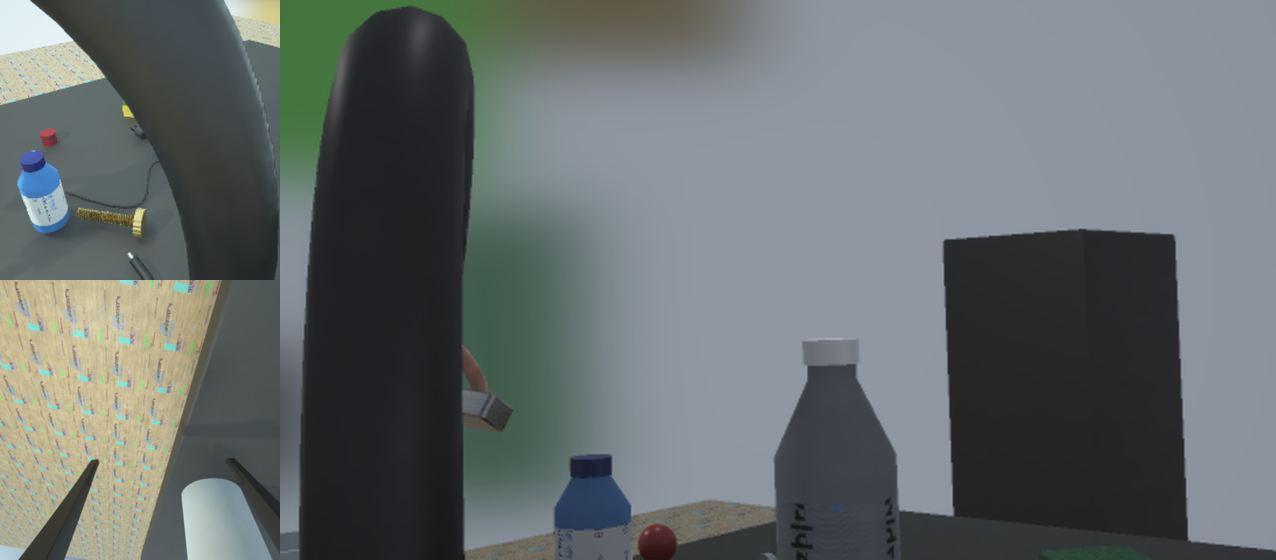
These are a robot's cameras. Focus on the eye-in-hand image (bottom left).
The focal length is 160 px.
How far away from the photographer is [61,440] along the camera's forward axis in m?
1.521

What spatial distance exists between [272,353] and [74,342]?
1127mm

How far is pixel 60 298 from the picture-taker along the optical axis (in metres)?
0.894

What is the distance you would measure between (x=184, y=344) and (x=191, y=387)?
91.2 cm

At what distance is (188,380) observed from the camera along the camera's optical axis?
1053 mm

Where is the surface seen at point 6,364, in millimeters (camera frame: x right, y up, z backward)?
(-950, 400, -1158)

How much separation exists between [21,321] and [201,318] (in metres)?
1.069

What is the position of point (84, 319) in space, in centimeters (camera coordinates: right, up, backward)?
(-32.1, 59.3, -93.4)

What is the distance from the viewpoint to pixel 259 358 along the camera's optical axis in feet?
0.375

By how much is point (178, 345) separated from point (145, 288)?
1.105 feet

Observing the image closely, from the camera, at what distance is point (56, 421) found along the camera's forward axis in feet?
4.592

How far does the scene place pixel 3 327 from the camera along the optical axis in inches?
40.21

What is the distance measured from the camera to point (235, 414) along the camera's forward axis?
0.142 m

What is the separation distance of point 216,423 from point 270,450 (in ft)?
0.226

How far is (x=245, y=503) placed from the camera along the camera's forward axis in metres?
0.176

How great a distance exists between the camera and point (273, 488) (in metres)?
0.190

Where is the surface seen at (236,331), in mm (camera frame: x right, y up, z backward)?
(67, 61, -107)
